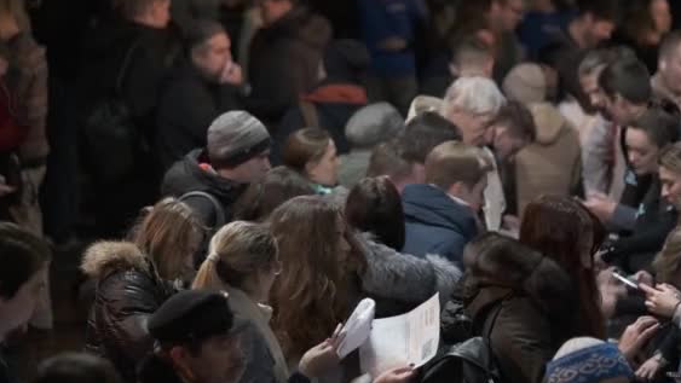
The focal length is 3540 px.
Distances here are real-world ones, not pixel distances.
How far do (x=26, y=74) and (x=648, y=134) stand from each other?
4.29 m

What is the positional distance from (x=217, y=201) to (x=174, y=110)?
5.76m

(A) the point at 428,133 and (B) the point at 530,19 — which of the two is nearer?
(A) the point at 428,133

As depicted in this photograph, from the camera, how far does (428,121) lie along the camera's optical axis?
58.6ft

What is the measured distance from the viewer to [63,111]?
22770mm

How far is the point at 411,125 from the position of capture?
1783cm

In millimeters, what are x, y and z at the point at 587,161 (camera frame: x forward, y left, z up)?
(21521, -1500, 184)

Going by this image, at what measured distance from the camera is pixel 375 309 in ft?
46.2

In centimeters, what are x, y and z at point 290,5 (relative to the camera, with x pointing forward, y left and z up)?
(2471, 35, 130)

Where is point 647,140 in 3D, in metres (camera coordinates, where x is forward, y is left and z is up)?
(18.53, -1.61, 0.27)

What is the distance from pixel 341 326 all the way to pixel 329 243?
645mm

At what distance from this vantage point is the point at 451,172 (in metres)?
16.3

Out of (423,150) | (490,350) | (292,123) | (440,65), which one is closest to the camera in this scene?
(490,350)

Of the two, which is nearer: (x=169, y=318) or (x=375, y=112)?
(x=169, y=318)

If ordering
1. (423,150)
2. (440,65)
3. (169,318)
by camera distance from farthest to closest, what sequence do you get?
(440,65) → (423,150) → (169,318)

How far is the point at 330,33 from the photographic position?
24491 mm

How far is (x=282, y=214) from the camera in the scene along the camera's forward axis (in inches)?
540

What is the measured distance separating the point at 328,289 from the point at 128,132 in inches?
352

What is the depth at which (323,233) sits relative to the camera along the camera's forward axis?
13582 millimetres

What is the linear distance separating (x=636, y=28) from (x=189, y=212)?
1358 cm

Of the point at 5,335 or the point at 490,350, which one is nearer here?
the point at 5,335

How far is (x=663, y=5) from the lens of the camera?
89.6 ft

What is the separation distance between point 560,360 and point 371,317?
2.27 m
